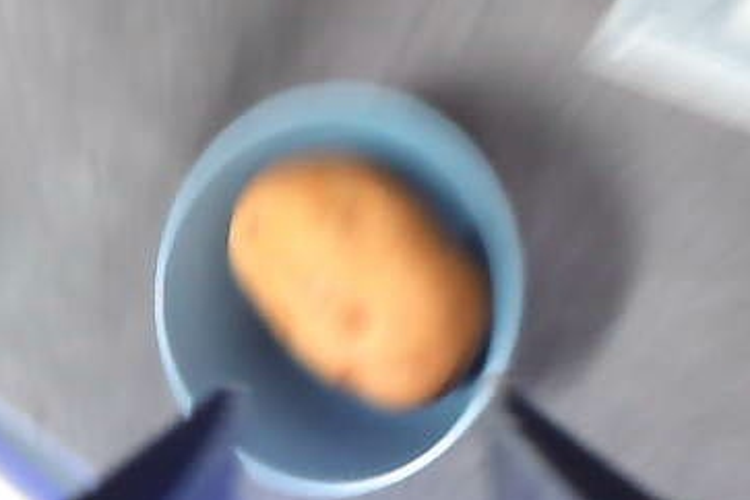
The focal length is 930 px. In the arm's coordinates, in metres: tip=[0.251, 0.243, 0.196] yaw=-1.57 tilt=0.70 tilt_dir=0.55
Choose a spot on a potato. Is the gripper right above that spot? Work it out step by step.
Potato: pixel (364, 288)
Spot straight below the gripper: (596, 423)
Gap right in the picture ~ -0.054 m
Gap up in the picture ~ 0.036 m
Picture right, in the arm's axes = (cos(yaw), sin(yaw)) = (cos(-1.57), sin(-1.57)) = (0.001, -1.000)
Picture up, in the arm's axes = (-sin(yaw), cos(yaw)) = (1.000, 0.001)
Move = gap right * picture right + gap up * picture up = -0.054 * (0.001, -1.000) + 0.036 * (1.000, 0.001) = (0.036, 0.054) m
New position = tip + move = (0.251, 0.243) + (0.036, 0.054) = (0.287, 0.297) m
Distance to move = sqrt(0.036**2 + 0.054**2) = 0.065 m
Lined up (within 0.02 m)? 0.065 >= 0.02, so no
